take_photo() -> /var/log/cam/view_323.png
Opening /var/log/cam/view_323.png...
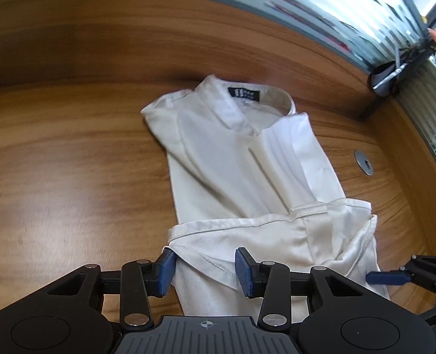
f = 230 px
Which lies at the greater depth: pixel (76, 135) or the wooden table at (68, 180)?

Pixel (76, 135).

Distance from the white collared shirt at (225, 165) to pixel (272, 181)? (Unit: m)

Approx. 0.053 meters.

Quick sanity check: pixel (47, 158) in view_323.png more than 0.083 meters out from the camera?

Yes.

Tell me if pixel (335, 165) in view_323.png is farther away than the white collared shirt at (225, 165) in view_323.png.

Yes.

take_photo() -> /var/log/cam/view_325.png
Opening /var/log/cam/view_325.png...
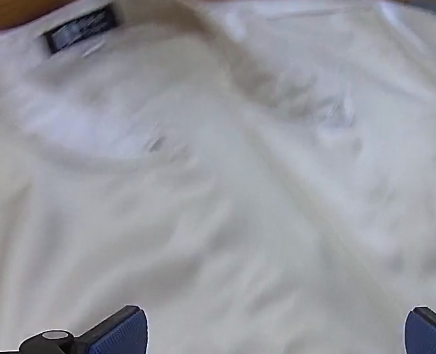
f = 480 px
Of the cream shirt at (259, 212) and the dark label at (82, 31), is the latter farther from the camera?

Yes.

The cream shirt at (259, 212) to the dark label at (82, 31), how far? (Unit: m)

Approx. 0.160 meters.

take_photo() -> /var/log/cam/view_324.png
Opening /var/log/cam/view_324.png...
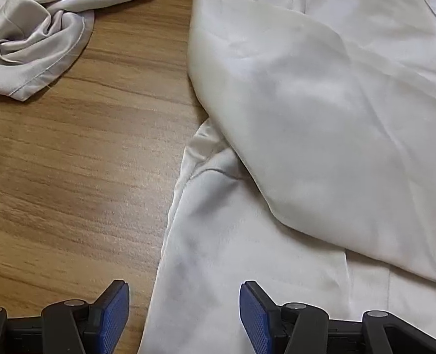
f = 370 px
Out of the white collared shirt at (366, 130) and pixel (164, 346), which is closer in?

Pixel (164, 346).

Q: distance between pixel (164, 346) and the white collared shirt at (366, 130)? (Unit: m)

Approx. 0.167 meters.

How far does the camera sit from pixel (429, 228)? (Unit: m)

Approx. 0.190 meters.

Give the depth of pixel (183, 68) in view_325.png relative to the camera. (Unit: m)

Approx. 0.268 meters.

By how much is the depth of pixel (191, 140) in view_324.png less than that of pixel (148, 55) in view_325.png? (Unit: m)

0.063 meters.

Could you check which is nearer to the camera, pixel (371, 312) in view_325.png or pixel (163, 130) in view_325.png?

Pixel (371, 312) in view_325.png.

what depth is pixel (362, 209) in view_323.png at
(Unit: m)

Approx. 0.241 meters.

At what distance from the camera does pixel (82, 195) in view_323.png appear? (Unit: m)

Approx. 0.170 meters.

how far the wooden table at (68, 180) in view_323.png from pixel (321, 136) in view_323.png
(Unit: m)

Approx. 0.373 meters.

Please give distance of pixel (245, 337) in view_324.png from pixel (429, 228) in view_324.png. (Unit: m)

Approx. 0.122 meters.

